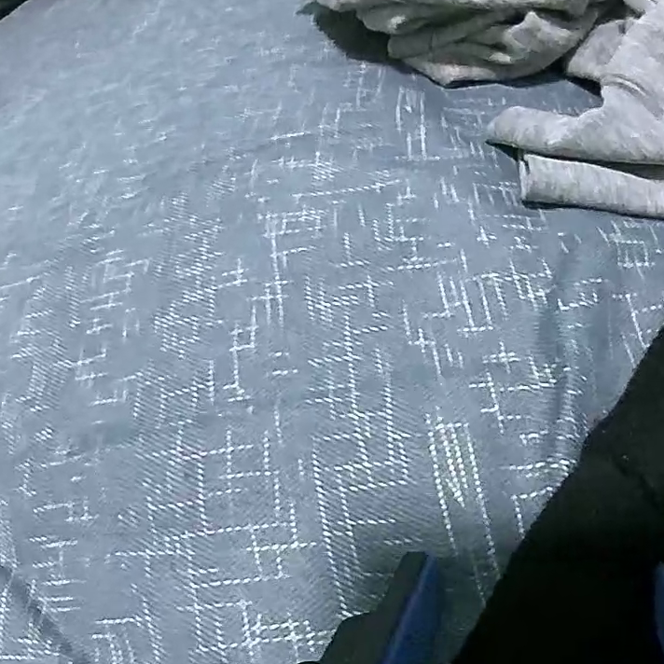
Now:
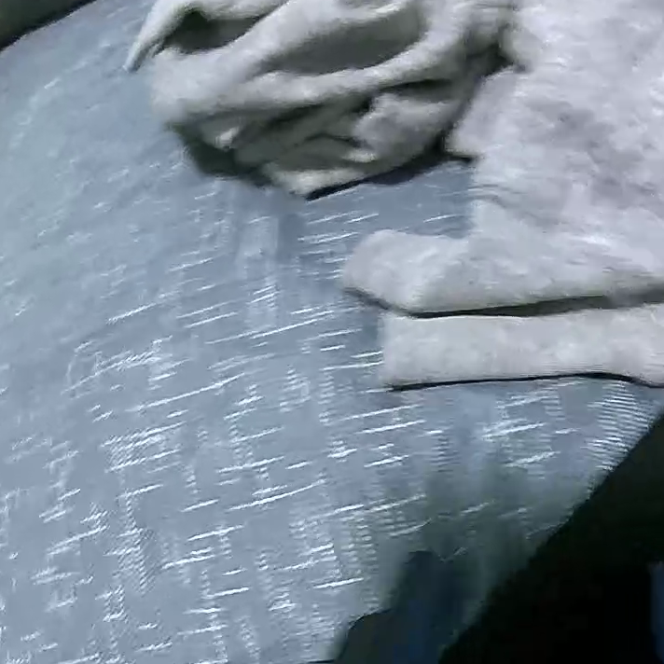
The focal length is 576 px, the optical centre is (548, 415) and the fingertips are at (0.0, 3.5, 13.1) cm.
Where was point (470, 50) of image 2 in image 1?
out of view
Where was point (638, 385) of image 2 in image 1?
out of view
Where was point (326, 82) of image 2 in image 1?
out of view
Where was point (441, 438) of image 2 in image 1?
[567, 238]
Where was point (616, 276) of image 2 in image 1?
out of view
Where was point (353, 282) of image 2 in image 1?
[498, 133]
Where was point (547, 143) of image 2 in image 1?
[659, 58]
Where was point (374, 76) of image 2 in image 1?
out of view
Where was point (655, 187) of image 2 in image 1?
out of view
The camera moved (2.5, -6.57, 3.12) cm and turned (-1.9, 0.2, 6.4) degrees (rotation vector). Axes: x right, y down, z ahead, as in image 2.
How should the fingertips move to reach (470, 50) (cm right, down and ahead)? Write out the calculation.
In image 1: out of view, so can't triangulate
Depth by eye: about 16.2 cm
Right of the camera: about -2.6 cm
Down from the camera: about -12.1 cm
Offset = (right, down, depth) - fingertips = (-2.6, -12.1, 16.2) - (0.0, 3.5, 13.1) = (-2.6, -15.6, 3.1) cm
Between the fingers? no
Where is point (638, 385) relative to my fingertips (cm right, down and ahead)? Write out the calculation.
In image 1: out of view, so can't triangulate
Depth by eye: about 15.3 cm
Right of the camera = (x - centre x) * depth / focal length = (638 - 548) * 15.3 / 576 = 2.4 cm
Down from the camera = (y - centre y) * depth / focal length = (385 - 415) * 15.3 / 576 = -0.8 cm
Offset = (right, down, depth) - fingertips = (2.4, -0.8, 15.3) - (0.0, 3.5, 13.1) = (2.4, -4.3, 2.2) cm
Between the fingers? no
